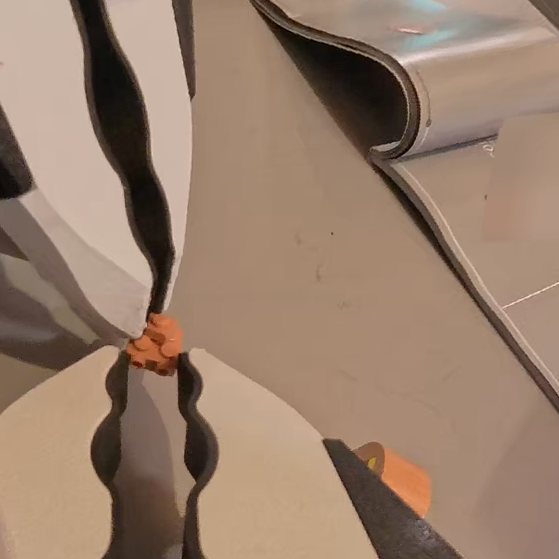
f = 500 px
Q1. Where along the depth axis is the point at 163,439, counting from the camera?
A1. Roughly 15.6 centimeters.

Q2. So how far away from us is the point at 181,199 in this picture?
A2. Roughly 13.8 centimeters.

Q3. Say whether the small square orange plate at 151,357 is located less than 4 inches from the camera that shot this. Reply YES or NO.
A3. NO.

